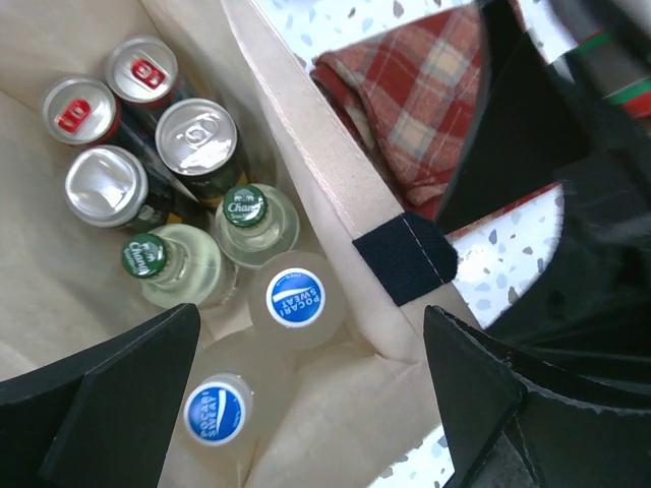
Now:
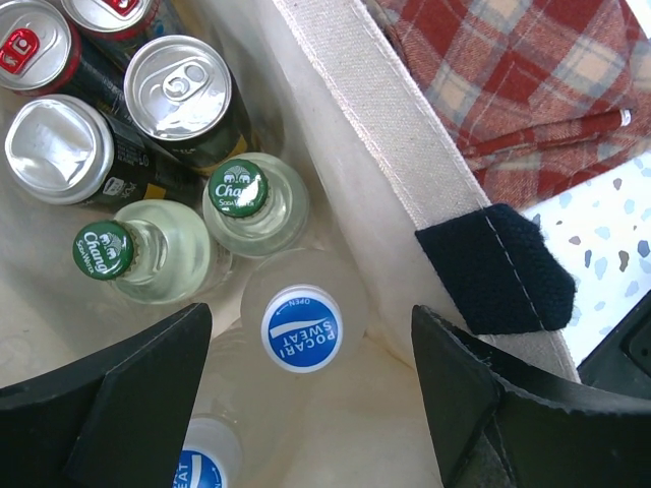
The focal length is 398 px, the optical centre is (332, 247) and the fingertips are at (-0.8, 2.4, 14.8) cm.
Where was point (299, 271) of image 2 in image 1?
[292, 263]
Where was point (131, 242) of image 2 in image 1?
[165, 249]
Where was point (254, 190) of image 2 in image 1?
[257, 206]
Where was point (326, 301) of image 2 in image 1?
[311, 275]
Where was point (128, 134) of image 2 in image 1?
[156, 174]
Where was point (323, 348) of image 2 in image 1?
[311, 308]
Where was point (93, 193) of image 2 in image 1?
[131, 217]
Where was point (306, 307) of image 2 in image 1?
[297, 279]
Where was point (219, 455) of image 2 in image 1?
[238, 391]
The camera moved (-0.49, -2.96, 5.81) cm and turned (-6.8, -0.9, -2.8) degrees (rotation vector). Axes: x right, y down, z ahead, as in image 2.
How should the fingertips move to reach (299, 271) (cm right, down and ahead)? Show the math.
Match in image 1: (292, 263)
Lens distortion: small
Without the rotation = (292, 263) rotated by (6.8, 0.9, 2.8) degrees = (299, 214)
Disparity in y = 214 - 271 = -57 px
Pixels from centre = 214 - 247 = -33 px
Depth = (focal length · move down - pixels from centre · move ahead) / disparity = (398 · (-2.96) - (-33) · 5.81) / (-57) = (-1178.08 - (-191.73)) / (-57) = -986.35 / (-57) = 17.3 cm
Right of the camera = (x - centre x) · depth / focal length = (299 - 332) · 17.3 / 398 = -1.4 cm
Down from the camera = (y - centre y) · depth / focal length = (271 - 247) · 17.3 / 398 = 1.0 cm
Offset = (right, down, depth) - fingertips = (-1.4, 1.0, 17.3) - (-0.8, 2.4, 14.8) = (-0.6, -1.4, 2.5) cm
Between the fingers? no
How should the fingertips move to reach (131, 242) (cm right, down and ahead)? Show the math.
Match in image 1: (165, 249)
Lens distortion: small
Without the rotation = (165, 249) rotated by (6.8, 0.9, 2.8) degrees = (172, 194)
Disparity in y = 194 - 242 = -48 px
Pixels from centre = 194 - 247 = -53 px
Depth = (focal length · move down - pixels from centre · move ahead) / disparity = (398 · (-2.96) - (-53) · 5.81) / (-48) = (-1178.08 - (-307.93)) / (-48) = -870.15 / (-48) = 18.1 cm
Right of the camera = (x - centre x) · depth / focal length = (131 - 332) · 18.1 / 398 = -9.1 cm
Down from the camera = (y - centre y) · depth / focal length = (242 - 247) · 18.1 / 398 = -0.2 cm
Offset = (right, down, depth) - fingertips = (-9.1, -0.2, 18.1) - (-0.8, 2.4, 14.8) = (-8.3, -2.6, 3.3) cm
Between the fingers? no
